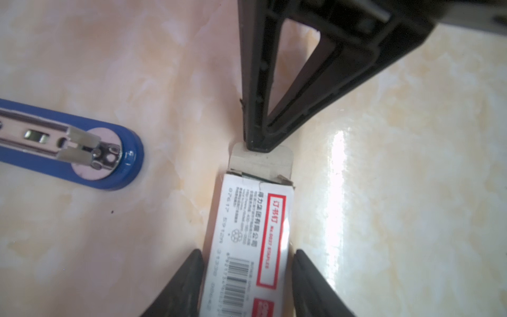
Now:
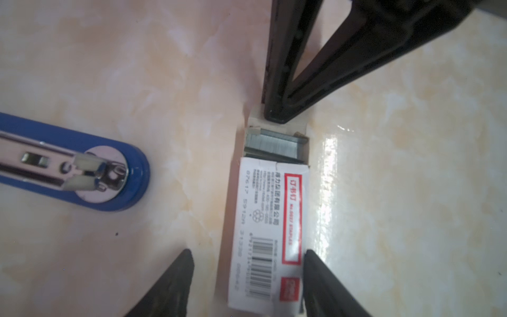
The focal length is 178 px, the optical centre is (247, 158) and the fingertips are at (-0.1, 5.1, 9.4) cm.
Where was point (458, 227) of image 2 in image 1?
[459, 205]
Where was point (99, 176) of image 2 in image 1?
[94, 153]
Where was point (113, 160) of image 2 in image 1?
[110, 142]
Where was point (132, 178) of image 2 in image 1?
[126, 159]
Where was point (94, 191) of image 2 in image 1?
[89, 168]
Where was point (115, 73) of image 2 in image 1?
[113, 63]
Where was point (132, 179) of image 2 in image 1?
[126, 160]
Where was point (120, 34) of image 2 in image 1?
[118, 29]
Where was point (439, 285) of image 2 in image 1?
[440, 265]
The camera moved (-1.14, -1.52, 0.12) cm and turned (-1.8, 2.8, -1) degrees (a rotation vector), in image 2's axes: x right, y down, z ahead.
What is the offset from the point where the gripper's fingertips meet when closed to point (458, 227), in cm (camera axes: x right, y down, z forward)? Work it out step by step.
In image 1: (459, 205)
Lens distortion: small
Corrected for the turn = (459, 205) rotated by (1.8, -2.8, 1) degrees = (437, 200)
Parallax in y = 200 - 227 = -27 px
Pixels from centre = 200 - 158 = 42 px
Depth = (focal length * move down - pixels from centre * move ahead) / parallax = (178 * (-1.52) - 42 * 0.12) / (-27) = (-270.56 - 5.04) / (-27) = -275.6 / (-27) = 10.2 cm
Right of the camera ≈ 12.2 cm
Down from the camera ≈ 3.7 cm
Offset = (right, down, depth) - fingertips = (12.2, 3.7, 10.2) - (-0.1, 5.1, 9.4) = (12.3, -1.4, 0.8) cm
Would closing now pinch that exact spot? no
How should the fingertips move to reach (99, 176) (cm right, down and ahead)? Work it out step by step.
In image 1: (94, 153)
Lens distortion: small
Corrected for the turn = (94, 153) rotated by (1.8, -2.8, 1) degrees = (78, 144)
Parallax in y = 144 - 176 = -32 px
Pixels from centre = 144 - 158 = -14 px
Depth = (focal length * move down - pixels from centre * move ahead) / parallax = (178 * (-1.52) - (-14) * 0.12) / (-32) = (-270.56 - (-1.68)) / (-32) = -268.88 / (-32) = 8.4 cm
Right of the camera = (x - centre x) * depth / focal length = (99 - 247) * 8.4 / 178 = -7.0 cm
Down from the camera = (y - centre y) * depth / focal length = (176 - 158) * 8.4 / 178 = 0.8 cm
Offset = (right, down, depth) - fingertips = (-7.0, 0.8, 8.4) - (-0.1, 5.1, 9.4) = (-6.9, -4.3, -1.0) cm
Would closing now pinch that exact spot? no
